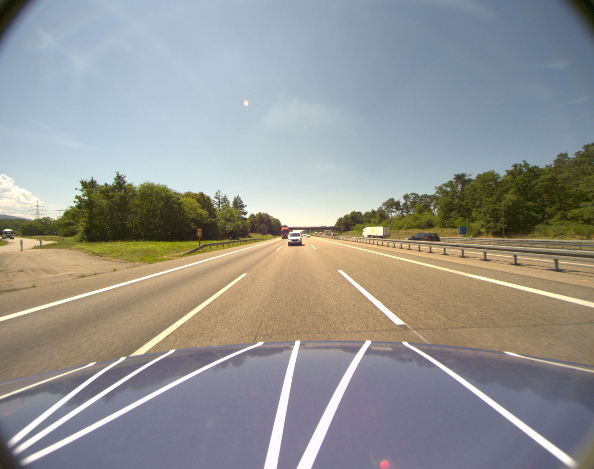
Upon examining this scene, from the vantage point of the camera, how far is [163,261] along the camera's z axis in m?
13.8

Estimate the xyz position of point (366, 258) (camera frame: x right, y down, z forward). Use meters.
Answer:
(4.02, 1.26, 12.21)

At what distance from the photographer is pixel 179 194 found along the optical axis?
3971 cm

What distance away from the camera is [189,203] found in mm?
37830

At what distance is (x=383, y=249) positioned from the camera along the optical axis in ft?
55.1

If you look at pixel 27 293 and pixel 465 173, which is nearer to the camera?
pixel 27 293

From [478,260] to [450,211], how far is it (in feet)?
227

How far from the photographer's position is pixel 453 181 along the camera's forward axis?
68683 mm

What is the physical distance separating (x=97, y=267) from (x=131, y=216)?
83.9 ft

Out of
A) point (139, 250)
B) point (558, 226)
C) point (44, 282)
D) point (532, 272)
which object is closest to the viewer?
point (532, 272)

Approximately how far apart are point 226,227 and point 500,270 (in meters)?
49.3

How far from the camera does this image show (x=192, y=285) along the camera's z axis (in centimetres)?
710

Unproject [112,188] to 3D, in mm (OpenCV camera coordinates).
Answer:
(-27639, -7249, 31112)

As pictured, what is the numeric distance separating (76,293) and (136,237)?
35.2 meters

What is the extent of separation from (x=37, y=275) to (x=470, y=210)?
279 ft

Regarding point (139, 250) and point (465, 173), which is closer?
point (139, 250)

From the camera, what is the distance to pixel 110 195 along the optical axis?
3053 cm

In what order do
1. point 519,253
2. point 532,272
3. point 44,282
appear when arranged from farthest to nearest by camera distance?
point 44,282, point 519,253, point 532,272

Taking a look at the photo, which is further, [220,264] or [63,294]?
[220,264]

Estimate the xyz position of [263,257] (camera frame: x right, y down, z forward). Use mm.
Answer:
(-2440, 1502, 14862)

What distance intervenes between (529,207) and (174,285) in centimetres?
6746

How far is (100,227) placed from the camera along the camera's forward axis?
31.4 meters

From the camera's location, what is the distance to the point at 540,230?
37714 mm
